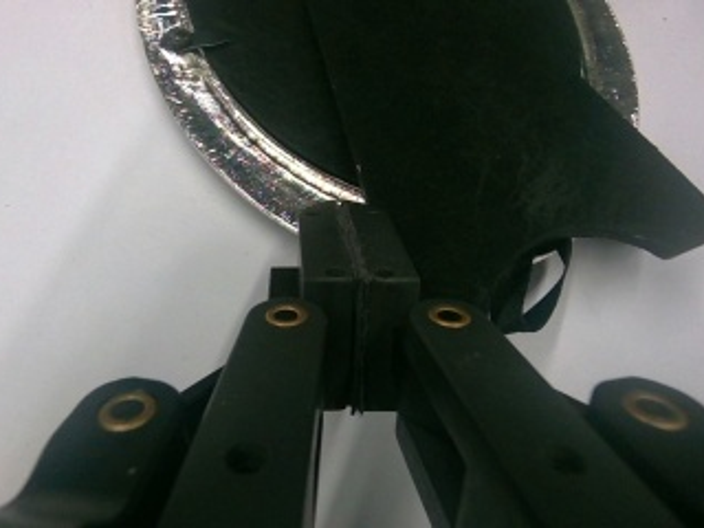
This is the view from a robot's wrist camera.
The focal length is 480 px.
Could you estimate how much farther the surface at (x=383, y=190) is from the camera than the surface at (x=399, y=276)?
About 2.7 cm

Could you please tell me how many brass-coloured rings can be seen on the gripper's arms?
There are four brass-coloured rings on the gripper's arms.

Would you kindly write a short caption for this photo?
A black robotic gripper reaches toward a dark flat piece and a silver-rimmed round item on a pale surface.

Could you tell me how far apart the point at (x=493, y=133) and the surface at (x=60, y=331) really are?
About 11.0 cm

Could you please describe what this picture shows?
A dark gripper with its jaws closed is seen in front of a round item with a shiny silver rim and a dark, flat, irregularly shaped piece, all on a pale surface.

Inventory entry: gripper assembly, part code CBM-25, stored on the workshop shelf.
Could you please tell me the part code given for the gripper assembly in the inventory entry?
The part code given for the gripper assembly is CBM-25.

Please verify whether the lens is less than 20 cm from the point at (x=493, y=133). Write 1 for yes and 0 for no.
1

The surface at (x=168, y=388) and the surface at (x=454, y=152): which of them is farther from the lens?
The surface at (x=454, y=152)

